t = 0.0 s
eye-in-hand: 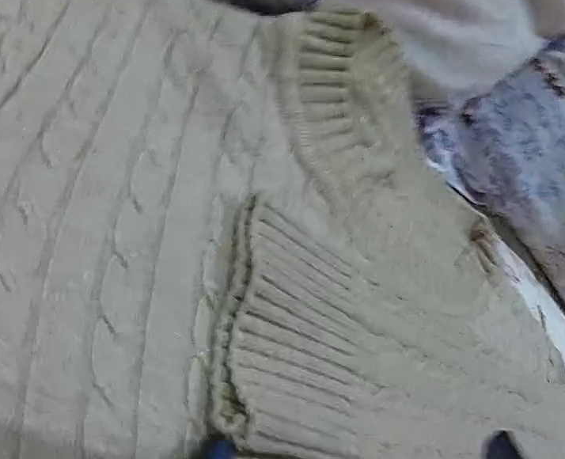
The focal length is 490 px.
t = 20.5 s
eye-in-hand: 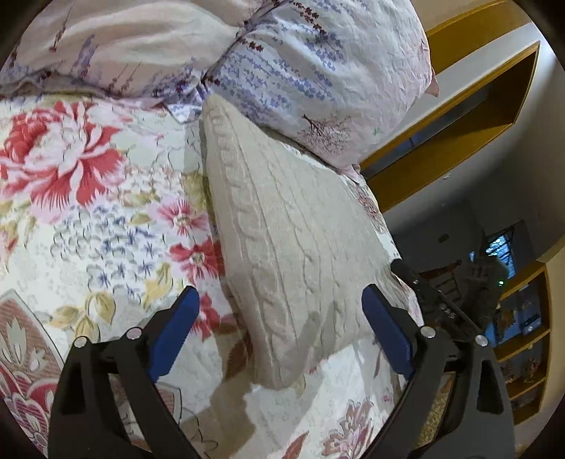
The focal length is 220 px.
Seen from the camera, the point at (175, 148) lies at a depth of 16 cm.
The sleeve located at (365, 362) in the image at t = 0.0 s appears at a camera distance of 17 cm.
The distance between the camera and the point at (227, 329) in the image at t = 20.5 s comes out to 12 cm.
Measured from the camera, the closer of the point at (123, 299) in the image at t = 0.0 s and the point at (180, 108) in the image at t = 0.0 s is the point at (123, 299) in the image at t = 0.0 s.
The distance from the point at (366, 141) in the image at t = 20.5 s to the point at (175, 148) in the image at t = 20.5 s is 36 cm.
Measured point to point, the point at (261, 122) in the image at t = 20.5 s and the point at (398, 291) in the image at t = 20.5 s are 29 cm apart.
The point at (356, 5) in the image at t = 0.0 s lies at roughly 19 cm from the camera.
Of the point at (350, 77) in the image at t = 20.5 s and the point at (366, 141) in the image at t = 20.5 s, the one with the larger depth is the point at (366, 141) in the image at t = 20.5 s.
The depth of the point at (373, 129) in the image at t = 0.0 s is 22 cm.
